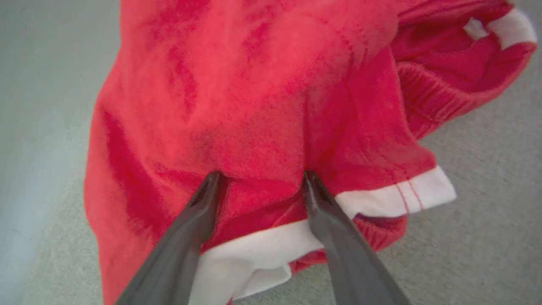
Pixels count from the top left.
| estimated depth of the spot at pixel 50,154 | 0.491 m |
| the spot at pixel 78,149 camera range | 0.496 m |
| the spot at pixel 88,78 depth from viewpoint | 0.518 m |
